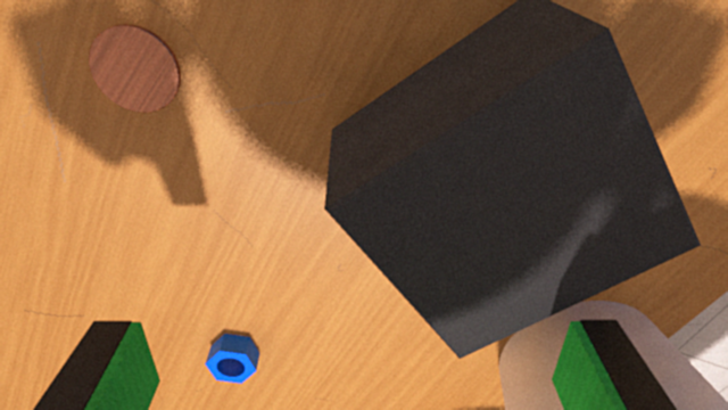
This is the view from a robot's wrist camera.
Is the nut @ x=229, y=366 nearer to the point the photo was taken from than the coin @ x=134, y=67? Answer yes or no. No
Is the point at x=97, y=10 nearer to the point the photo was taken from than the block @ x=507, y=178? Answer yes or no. No
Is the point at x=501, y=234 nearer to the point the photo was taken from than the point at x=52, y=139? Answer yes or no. Yes
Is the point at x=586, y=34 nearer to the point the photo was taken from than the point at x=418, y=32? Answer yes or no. Yes
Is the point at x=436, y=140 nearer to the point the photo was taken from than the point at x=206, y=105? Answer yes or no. Yes
